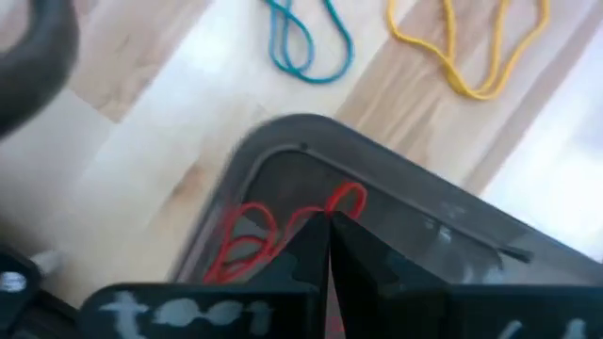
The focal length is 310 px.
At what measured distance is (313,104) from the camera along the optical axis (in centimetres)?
17.4

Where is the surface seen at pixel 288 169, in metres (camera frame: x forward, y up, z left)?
(0.175, 0.002, 0.008)

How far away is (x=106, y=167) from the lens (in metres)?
0.16

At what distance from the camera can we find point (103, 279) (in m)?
0.17

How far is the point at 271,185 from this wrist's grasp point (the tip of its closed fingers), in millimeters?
73

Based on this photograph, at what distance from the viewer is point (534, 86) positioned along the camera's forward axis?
0.19m

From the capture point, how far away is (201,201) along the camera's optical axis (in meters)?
0.17

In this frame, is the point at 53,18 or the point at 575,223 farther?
the point at 575,223

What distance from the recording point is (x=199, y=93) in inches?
6.54

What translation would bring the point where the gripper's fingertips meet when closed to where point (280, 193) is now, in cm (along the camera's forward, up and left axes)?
(6.7, 0.7, 2.3)

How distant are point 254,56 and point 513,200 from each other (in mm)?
184

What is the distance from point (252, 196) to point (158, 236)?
0.06 m

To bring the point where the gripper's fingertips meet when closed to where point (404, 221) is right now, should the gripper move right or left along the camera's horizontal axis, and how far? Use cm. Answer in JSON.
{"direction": "right", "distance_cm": 5.2}

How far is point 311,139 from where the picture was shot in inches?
6.89

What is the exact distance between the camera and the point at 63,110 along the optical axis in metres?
0.16

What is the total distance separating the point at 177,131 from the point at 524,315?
16.6 centimetres

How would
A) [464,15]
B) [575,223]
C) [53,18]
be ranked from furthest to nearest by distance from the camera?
1. [575,223]
2. [464,15]
3. [53,18]

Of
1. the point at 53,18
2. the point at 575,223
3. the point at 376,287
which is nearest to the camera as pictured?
the point at 376,287

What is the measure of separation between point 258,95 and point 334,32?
2.19 inches

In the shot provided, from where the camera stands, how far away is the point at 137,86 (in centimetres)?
16.2

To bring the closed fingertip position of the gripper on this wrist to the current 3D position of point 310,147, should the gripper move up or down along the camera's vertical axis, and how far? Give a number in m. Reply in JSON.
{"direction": "up", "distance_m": 0.034}

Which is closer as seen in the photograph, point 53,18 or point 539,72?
point 53,18

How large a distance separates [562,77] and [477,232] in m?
0.11

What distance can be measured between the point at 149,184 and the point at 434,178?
0.548 ft

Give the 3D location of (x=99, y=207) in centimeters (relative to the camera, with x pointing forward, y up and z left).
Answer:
(16.6, -1.9, 11.2)

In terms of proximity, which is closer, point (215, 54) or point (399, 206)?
point (215, 54)

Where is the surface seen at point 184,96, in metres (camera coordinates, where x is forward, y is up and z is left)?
(0.165, 0.041, 0.065)
